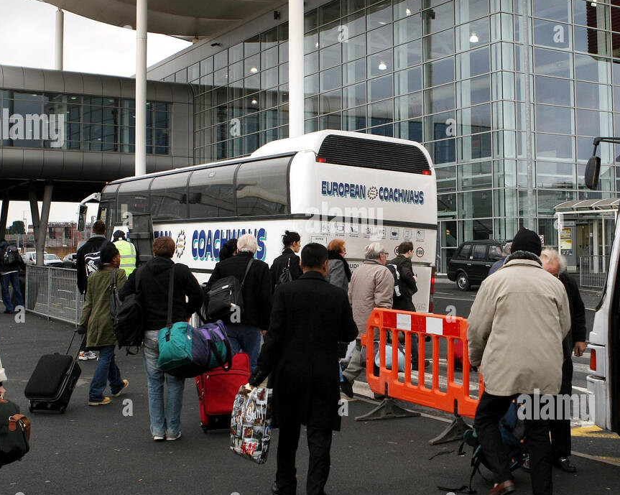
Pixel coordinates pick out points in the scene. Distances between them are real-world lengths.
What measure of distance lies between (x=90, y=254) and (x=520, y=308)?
7495mm

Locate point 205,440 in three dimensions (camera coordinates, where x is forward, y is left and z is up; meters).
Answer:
(6.98, 1.00, -1.85)

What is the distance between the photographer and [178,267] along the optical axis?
691 cm

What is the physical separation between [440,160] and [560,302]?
84.0 ft

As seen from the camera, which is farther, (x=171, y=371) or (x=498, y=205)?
(x=498, y=205)

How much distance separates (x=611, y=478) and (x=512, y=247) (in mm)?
2006

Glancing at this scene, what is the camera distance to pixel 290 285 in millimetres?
5084

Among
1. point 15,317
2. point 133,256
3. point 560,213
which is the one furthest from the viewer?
point 560,213

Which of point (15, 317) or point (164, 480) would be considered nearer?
point (164, 480)

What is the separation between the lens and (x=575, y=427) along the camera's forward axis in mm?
7413

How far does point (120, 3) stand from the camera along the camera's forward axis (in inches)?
1604

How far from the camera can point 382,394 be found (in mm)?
8001

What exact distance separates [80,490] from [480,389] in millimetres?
3434

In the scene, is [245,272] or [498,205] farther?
[498,205]

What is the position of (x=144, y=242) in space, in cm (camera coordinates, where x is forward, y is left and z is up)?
(1746, 394, 12)

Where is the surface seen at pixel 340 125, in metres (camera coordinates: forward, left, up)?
(35.38, -1.48, 5.96)

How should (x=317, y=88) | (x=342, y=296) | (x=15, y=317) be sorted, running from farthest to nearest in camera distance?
(x=317, y=88), (x=15, y=317), (x=342, y=296)

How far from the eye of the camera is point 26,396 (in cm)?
804

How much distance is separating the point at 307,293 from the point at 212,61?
140 ft

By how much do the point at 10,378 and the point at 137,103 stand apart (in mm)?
27958

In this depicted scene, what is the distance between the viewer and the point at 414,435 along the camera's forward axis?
7.06m

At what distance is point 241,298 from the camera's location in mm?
7364

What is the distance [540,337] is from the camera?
4978 mm
